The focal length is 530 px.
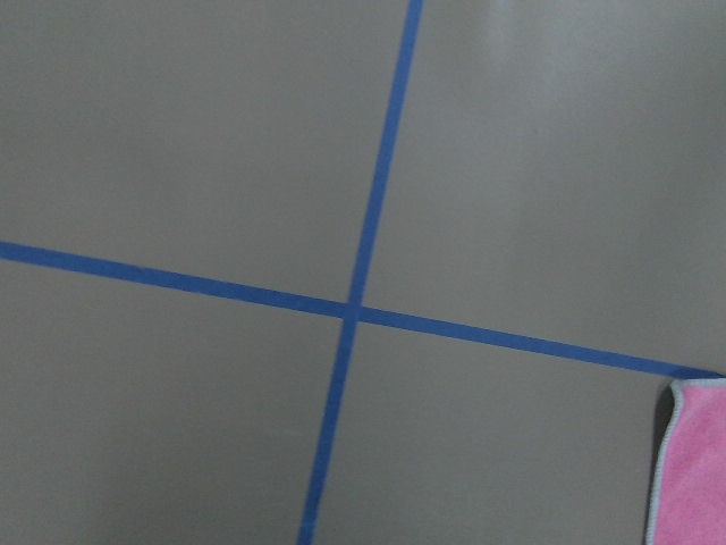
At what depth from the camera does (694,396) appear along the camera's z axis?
0.382m

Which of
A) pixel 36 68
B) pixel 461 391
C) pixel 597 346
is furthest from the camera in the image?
pixel 597 346

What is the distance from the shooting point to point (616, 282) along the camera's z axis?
372 millimetres

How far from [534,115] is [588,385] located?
0.189 m

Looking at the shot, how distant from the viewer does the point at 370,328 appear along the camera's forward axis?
12.86 inches

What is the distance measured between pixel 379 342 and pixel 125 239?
15.9 centimetres

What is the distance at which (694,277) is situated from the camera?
0.388 meters

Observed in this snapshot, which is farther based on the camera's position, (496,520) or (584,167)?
(584,167)

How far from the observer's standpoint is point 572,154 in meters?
0.365

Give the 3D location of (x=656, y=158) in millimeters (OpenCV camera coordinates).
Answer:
(213, -85, 382)

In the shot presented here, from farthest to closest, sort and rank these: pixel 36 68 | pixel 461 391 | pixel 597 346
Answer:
pixel 597 346 > pixel 461 391 > pixel 36 68

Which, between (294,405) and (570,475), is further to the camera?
(570,475)

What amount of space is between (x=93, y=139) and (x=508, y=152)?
254 mm

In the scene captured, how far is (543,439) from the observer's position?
35.4cm

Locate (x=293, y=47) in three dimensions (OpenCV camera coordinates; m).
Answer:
(-0.042, -0.137, 0.318)

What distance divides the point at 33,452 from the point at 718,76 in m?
0.522

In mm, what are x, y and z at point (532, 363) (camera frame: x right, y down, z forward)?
(114, 60, 354)

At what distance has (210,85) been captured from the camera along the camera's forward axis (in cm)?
30.5

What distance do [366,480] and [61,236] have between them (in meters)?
0.224

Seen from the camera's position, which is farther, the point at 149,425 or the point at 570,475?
the point at 570,475

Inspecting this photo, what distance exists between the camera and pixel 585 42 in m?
0.369

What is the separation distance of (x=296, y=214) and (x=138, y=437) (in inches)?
6.06

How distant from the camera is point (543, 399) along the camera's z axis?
0.355 meters
